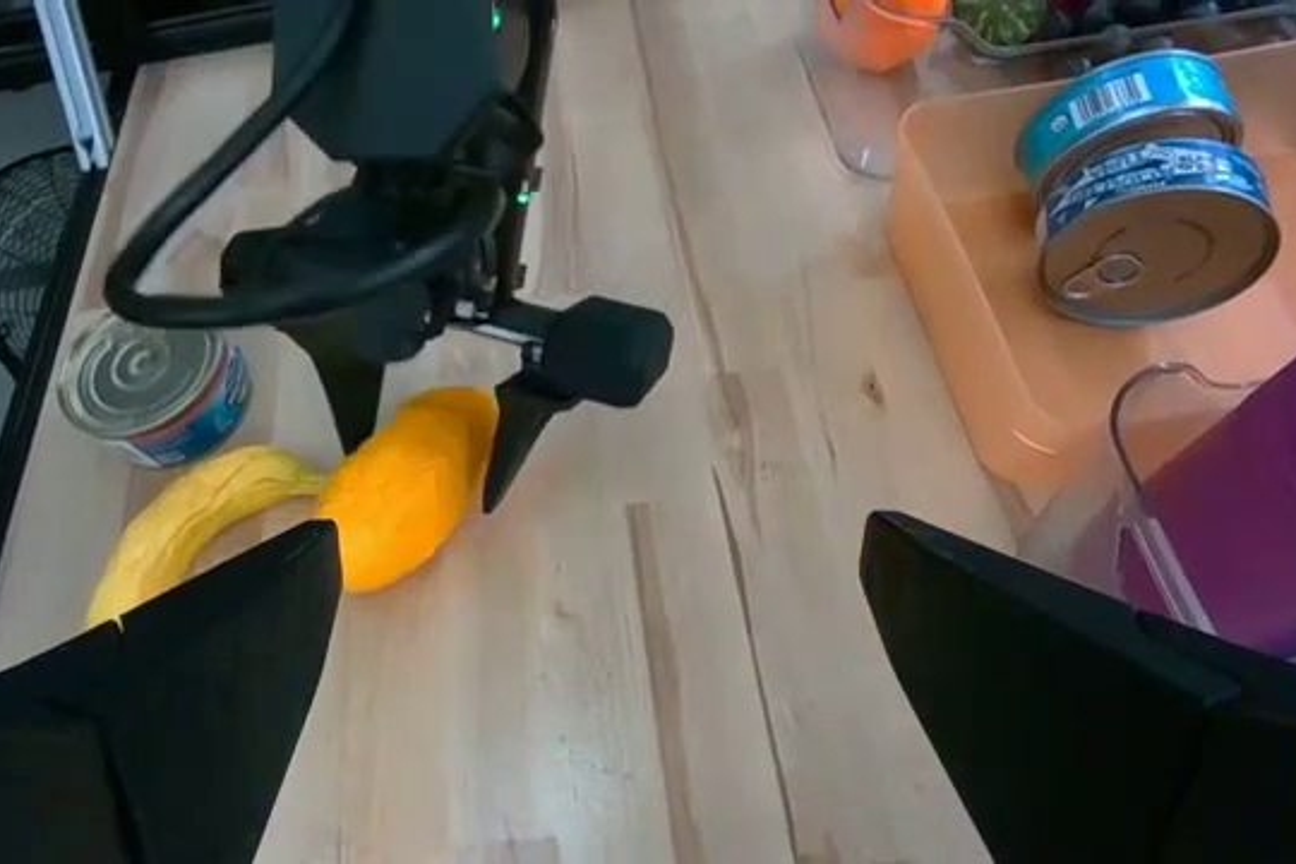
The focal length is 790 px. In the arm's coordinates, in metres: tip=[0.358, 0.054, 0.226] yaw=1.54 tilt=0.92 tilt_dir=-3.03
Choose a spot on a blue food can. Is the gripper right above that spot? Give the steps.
Blue food can: at (1155, 97)
Going straight down, the gripper lands at: (679, 777)
Gap right in the image ≈ 0.232 m
Gap up in the image ≈ 0.257 m
Image right, in the arm's axes = (cos(yaw), sin(yaw)) = (cos(1.54), sin(1.54)) = (0.031, 1.000)
Image up, in the arm's axes = (-sin(yaw), cos(yaw)) = (-1.000, 0.031)
Move = gap right · image right + gap up · image up = 0.232 · (0.031, 1.000) + 0.257 · (-1.000, 0.031) = (-0.250, 0.240) m
New position = tip + move = (0.358, 0.054) + (-0.250, 0.240) = (0.108, 0.294) m
Distance to move = √((-0.250)² + 0.240²) = 0.347 m
Lined up (within 0.02 m)? 0.347 ≥ 0.02, so no
